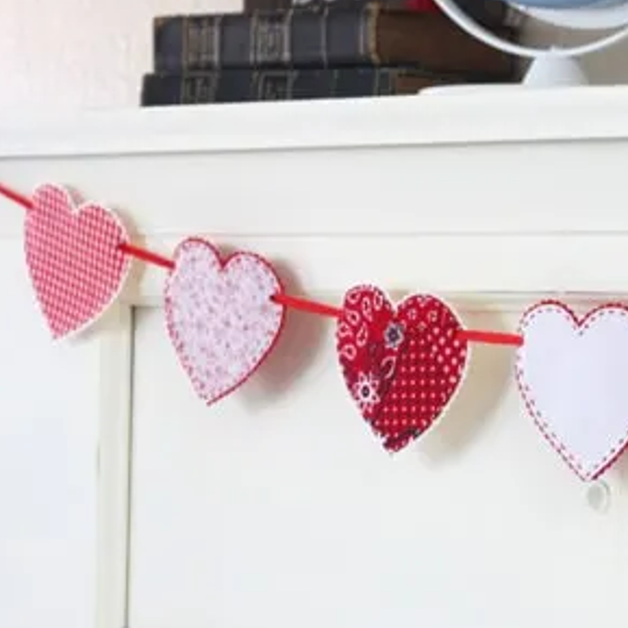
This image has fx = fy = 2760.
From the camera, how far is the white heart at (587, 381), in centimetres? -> That's 157.3 cm.
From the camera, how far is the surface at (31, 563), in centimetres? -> That's 176.7 cm.
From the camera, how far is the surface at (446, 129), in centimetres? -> That's 160.9 cm.
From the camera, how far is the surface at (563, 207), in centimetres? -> That's 159.6 cm.
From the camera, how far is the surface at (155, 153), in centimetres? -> That's 171.5 cm.
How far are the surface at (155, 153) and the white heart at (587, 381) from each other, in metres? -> The distance is about 0.336 m.
